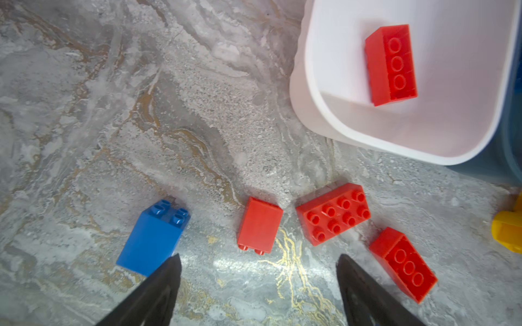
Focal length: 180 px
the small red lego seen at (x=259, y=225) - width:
3.4 centimetres.
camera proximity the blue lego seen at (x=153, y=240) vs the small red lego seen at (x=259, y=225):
The blue lego.
